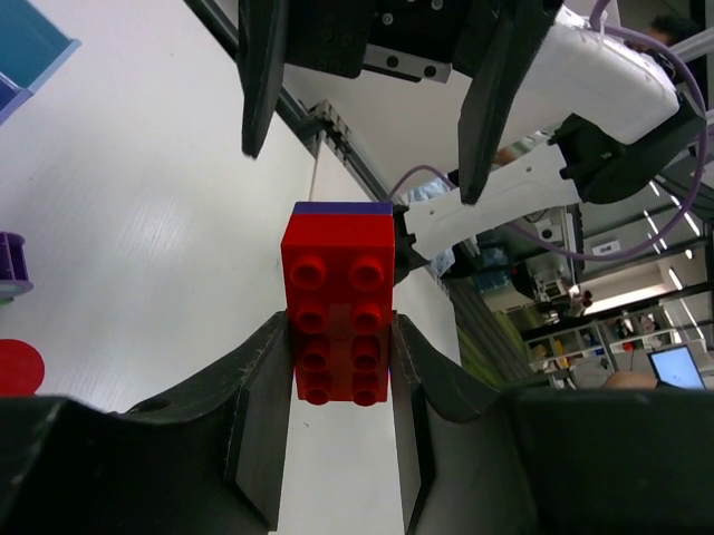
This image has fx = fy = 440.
In terms of distance to the camera, between the red brick near x=337, y=302 and the spot at pixel x=54, y=142 the larger belongs to the spot at pixel x=54, y=142.
Relative to the camera, the spot at pixel x=552, y=361 sits at a depth of 4528 mm.
Of the purple brick near x=340, y=207 and the spot at pixel x=636, y=236, the one with the larger depth is the spot at pixel x=636, y=236.
From the lens, the spot at pixel x=674, y=99 is about 370 mm away.
When the spot at pixel x=421, y=299 and the spot at pixel x=117, y=395 are compared by camera distance, the farther is the spot at pixel x=421, y=299.
The depth at the spot at pixel x=629, y=222 is 4234 mm.
Going straight from the spot at pixel x=54, y=142 to the purple brick near x=340, y=207 covers 338 mm.
